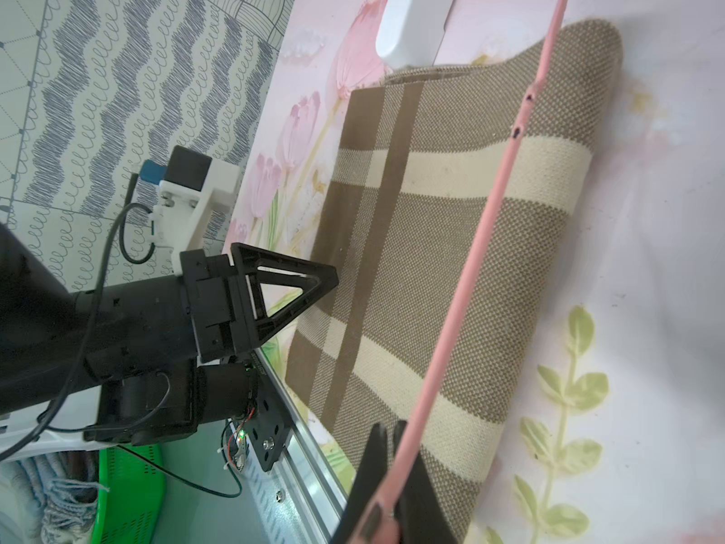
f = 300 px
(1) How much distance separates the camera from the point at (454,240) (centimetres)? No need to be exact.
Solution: ~20 centimetres
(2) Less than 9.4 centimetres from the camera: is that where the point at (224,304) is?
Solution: no
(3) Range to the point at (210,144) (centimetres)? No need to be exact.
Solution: ~56 centimetres
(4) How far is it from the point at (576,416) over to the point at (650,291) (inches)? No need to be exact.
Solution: ~3 inches
